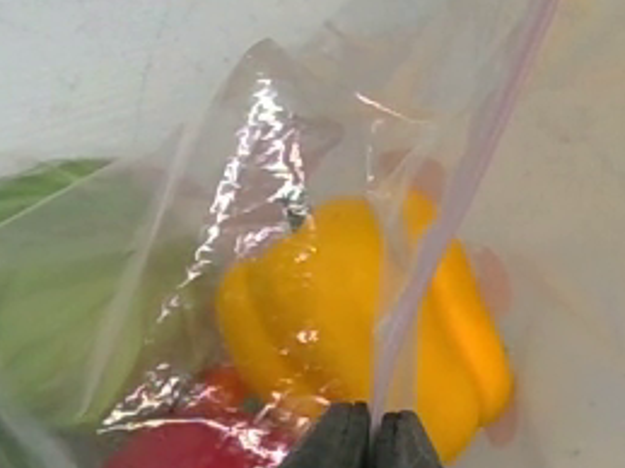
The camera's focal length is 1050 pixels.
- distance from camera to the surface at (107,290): 31.8 cm
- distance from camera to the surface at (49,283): 32.0 cm
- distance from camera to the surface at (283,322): 29.0 cm
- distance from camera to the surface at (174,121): 42.7 cm
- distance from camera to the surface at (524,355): 41.2 cm
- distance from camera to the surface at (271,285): 29.2 cm
